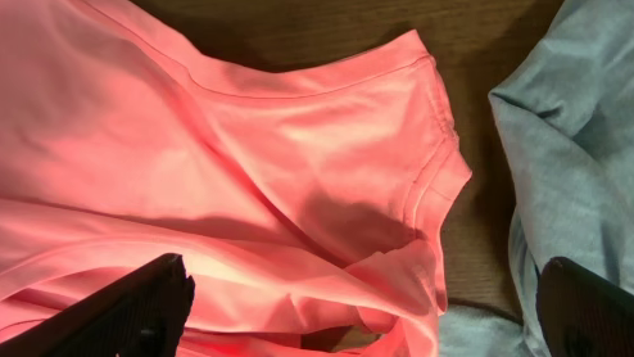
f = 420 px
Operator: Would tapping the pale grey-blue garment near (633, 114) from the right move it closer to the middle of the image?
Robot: yes
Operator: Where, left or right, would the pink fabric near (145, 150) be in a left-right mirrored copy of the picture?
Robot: right
